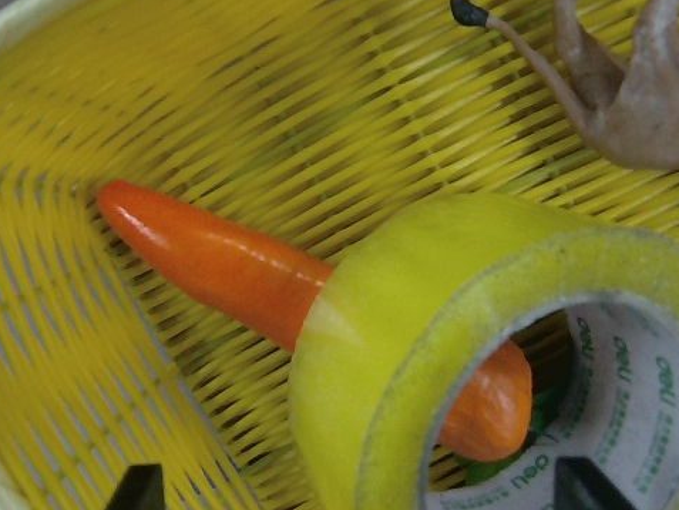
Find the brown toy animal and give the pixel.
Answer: (x=654, y=80)
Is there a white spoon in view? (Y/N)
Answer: N
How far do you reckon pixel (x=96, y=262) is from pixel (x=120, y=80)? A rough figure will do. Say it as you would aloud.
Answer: six centimetres
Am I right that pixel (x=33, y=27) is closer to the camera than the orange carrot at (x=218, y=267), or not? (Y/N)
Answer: Y
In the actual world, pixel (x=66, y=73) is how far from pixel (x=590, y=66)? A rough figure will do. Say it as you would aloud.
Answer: fourteen centimetres
